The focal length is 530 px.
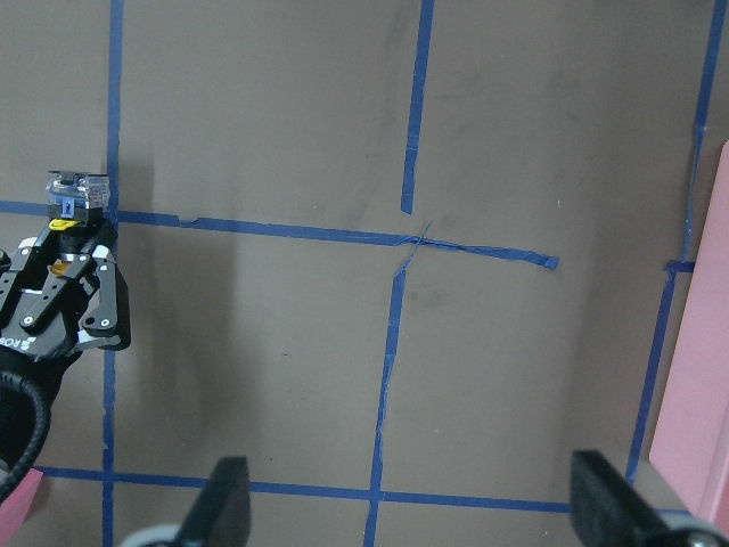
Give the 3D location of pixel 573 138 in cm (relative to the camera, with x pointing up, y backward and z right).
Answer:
(11.3, -43.6, 17.1)

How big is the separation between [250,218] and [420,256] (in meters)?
0.15

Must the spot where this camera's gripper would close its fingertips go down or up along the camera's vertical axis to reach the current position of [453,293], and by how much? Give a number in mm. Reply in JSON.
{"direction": "up", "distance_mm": 42}

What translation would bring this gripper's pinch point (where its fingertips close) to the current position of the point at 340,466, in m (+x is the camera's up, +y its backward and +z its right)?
(-0.117, -0.322, -0.036)

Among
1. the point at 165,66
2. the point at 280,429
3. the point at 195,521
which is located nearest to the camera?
the point at 195,521

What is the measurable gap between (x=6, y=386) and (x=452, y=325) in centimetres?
32.7

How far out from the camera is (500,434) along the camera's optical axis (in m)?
0.48

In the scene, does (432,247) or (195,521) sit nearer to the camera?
(195,521)

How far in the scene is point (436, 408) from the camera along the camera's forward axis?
0.47 m

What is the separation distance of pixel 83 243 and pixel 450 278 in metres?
0.29

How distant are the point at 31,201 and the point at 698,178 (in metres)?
0.56

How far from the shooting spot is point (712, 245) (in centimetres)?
43.6

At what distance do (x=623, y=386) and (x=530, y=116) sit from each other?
25.4cm

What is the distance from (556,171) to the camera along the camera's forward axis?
1.445 ft

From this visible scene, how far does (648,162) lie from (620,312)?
13.0 cm

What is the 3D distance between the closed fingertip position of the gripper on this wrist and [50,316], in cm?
29.0

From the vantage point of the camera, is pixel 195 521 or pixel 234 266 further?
pixel 234 266

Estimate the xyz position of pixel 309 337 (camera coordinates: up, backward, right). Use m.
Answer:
(-0.054, -0.461, -0.049)

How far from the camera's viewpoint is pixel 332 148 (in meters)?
0.43

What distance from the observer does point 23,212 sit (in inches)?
17.18

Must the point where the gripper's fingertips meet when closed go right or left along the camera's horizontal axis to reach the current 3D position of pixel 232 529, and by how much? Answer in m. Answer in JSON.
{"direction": "left", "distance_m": 0.044}

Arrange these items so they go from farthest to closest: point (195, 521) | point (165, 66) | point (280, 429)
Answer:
point (280, 429), point (165, 66), point (195, 521)

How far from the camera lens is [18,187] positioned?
1.419 feet

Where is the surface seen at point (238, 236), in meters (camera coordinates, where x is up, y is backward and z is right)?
(0.033, -0.444, -0.107)

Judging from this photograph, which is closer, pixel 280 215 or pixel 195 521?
pixel 195 521

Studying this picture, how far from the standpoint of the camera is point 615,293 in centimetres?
46.0

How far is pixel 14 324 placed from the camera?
0.34 m
